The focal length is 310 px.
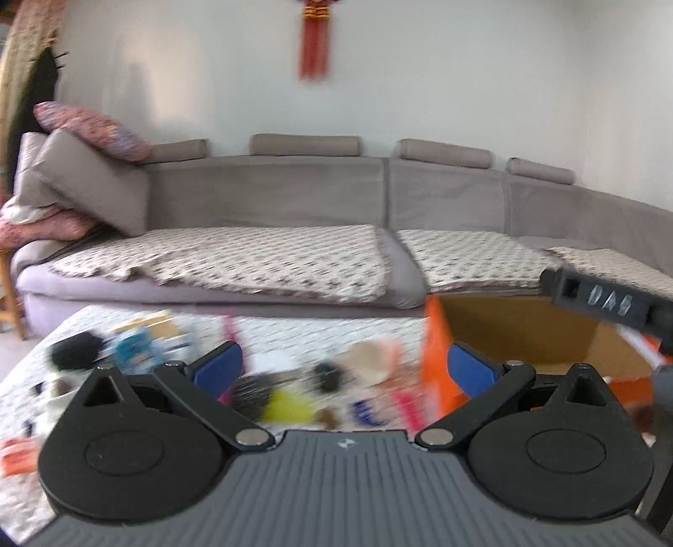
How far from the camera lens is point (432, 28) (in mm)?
1080

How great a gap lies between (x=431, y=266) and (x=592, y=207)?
117.5cm

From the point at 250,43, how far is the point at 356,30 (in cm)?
46.7

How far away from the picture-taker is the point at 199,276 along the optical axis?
0.679 m

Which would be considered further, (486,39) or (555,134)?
(555,134)

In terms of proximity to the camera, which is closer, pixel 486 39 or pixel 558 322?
pixel 558 322

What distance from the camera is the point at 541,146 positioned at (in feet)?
4.244

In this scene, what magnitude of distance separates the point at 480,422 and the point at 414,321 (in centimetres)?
35.8

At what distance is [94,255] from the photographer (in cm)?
75.9

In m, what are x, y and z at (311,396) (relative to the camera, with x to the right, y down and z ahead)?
(-0.035, 0.118, 0.276)

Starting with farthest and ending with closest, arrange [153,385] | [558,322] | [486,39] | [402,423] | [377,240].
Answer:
[486,39] → [377,240] → [558,322] → [402,423] → [153,385]

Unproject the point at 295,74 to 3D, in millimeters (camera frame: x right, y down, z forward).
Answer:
(-224, -832, 1123)

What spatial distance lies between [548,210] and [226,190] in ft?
4.918

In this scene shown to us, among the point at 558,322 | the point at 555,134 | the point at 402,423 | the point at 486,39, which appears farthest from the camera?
the point at 555,134

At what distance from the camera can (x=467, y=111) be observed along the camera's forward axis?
122.9 cm

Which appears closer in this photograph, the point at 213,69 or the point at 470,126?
the point at 213,69

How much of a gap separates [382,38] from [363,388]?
1.395m

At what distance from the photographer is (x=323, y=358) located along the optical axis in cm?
33.6

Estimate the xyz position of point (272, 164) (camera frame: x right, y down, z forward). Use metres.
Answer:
(-0.305, -0.426, 1.179)

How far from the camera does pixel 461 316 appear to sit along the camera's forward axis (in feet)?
0.984

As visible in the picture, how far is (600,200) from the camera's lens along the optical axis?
3.882 ft

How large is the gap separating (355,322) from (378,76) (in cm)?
117.7

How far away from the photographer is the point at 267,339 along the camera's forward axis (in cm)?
36.7
